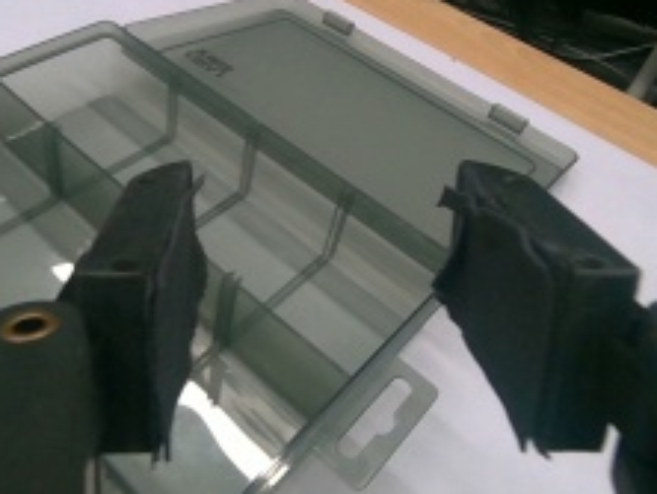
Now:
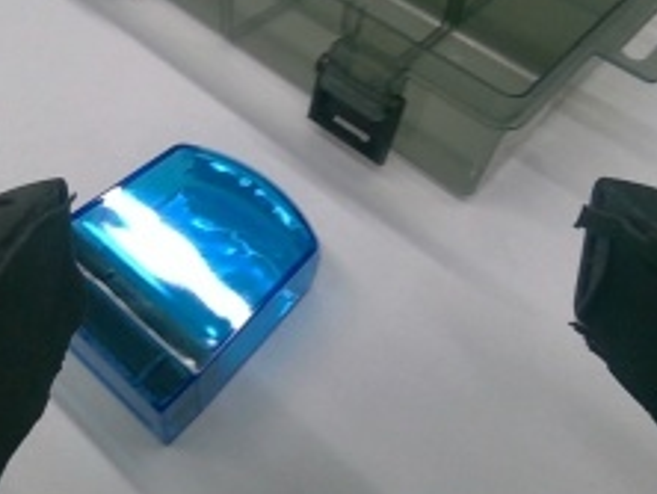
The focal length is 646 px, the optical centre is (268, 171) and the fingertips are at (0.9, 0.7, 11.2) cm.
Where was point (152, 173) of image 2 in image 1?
out of view
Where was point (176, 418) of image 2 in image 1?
out of view
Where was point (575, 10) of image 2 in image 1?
[358, 326]
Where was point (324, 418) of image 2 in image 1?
out of view
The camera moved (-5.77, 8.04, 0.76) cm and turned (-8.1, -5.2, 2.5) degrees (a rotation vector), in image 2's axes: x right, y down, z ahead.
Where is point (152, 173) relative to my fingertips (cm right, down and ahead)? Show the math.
In image 1: out of view, so can't triangulate
Estimated depth ≈ 15.9 cm
Right of the camera = (x - centre x) · depth / focal length = (152 - 268) · 15.9 / 646 = -2.9 cm
Down from the camera = (y - centre y) · depth / focal length = (173 - 171) · 15.9 / 646 = 0.0 cm
From the fingertips = (right, down, depth) - fingertips = (-2.9, 0.0, 15.9) - (0.9, 0.7, 11.2) = (-3.8, -0.7, 4.7) cm
Would the fingertips close on that exact spot? no
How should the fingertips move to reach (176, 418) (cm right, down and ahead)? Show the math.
In image 1: out of view, so can't triangulate
Estimated depth ≈ 13.0 cm
Right of the camera = (x - centre x) · depth / focal length = (176 - 268) · 13.0 / 646 = -1.9 cm
Down from the camera = (y - centre y) · depth / focal length = (418 - 171) · 13.0 / 646 = 5.0 cm
From the fingertips = (right, down, depth) - fingertips = (-1.9, 5.0, 13.0) - (0.9, 0.7, 11.2) = (-2.8, 4.3, 1.8) cm
Would the fingertips close on that exact spot? no
